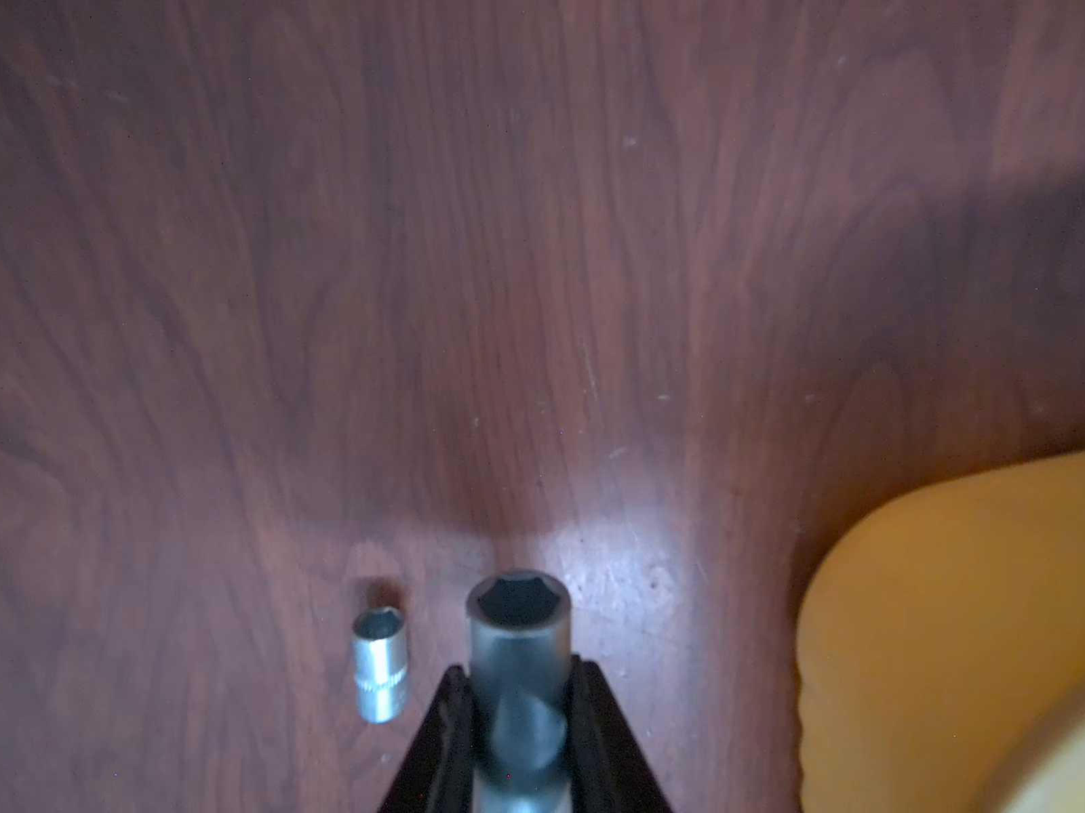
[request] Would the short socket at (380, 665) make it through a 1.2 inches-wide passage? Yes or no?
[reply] yes
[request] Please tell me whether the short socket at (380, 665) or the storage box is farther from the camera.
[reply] the short socket
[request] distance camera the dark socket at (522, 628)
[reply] roughly 3.0 inches
